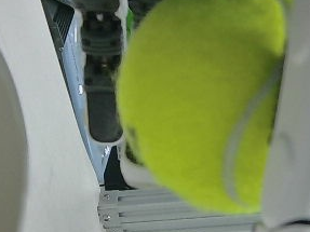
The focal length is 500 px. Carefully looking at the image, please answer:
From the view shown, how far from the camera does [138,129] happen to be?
4.27 inches

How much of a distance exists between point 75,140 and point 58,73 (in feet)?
0.262

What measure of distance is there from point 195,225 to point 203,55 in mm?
544

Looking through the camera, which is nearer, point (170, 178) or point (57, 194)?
point (170, 178)

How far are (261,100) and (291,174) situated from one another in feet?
0.067

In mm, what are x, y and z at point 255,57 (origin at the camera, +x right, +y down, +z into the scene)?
(19, -11, 96)

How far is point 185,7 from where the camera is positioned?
0.100 metres

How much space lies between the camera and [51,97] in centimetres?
49.4

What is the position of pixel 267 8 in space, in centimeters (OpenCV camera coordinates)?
(2.2, -2.1, 9.7)

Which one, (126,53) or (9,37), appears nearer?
(126,53)

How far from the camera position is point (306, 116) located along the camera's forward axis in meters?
0.079

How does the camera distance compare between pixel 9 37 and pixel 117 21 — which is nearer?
pixel 117 21

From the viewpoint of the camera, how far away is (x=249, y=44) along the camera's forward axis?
0.096 m

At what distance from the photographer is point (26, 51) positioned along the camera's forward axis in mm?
441

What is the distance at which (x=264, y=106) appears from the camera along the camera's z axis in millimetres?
98

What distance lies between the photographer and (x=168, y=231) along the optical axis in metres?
0.629

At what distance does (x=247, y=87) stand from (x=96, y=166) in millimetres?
739
